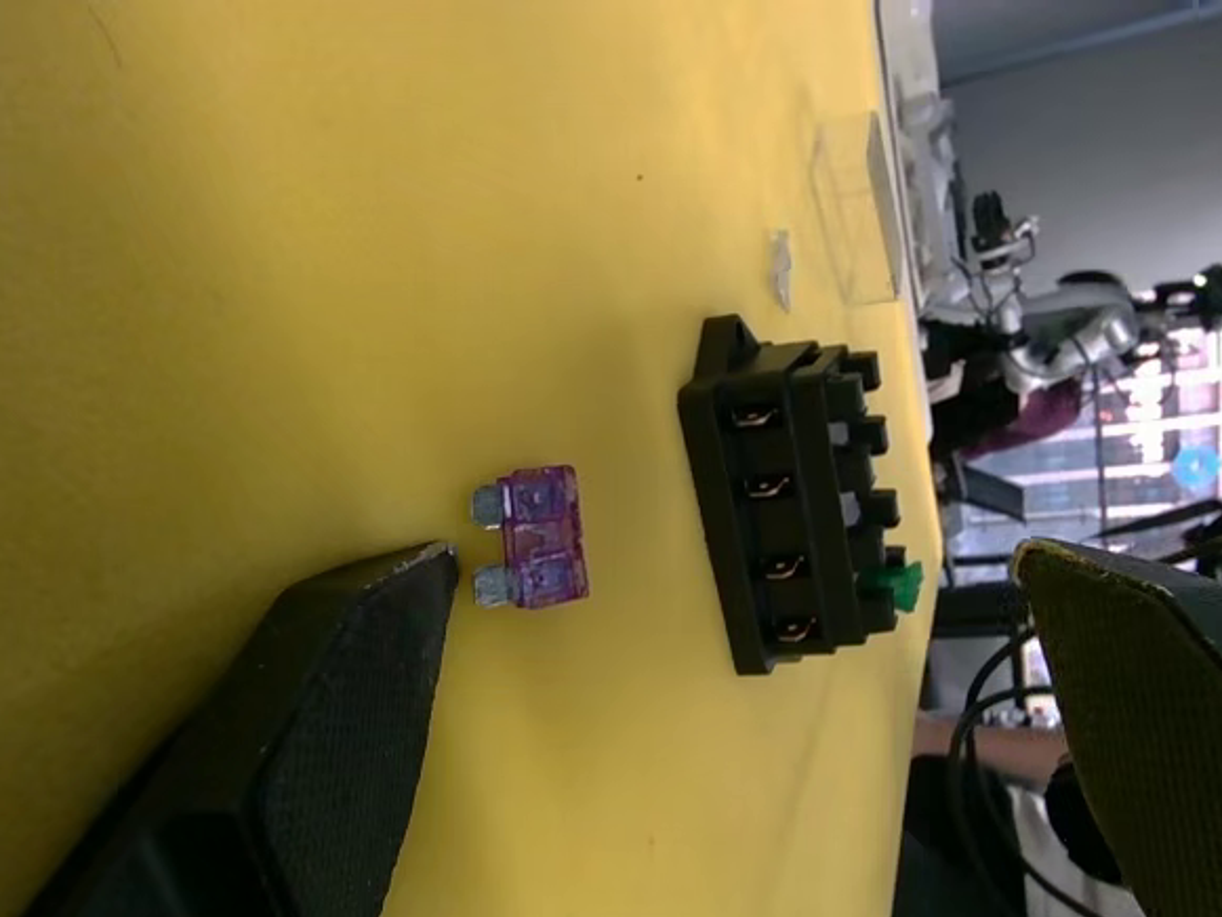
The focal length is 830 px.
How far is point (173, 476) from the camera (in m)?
0.07
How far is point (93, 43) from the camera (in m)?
0.07
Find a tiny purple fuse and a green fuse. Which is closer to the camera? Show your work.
Tiny purple fuse: at (531, 505), depth: about 10.5 cm
Green fuse: at (901, 579), depth: about 17.8 cm
Comparison: 10.5 < 17.8
Answer: tiny purple fuse
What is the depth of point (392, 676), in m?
0.08
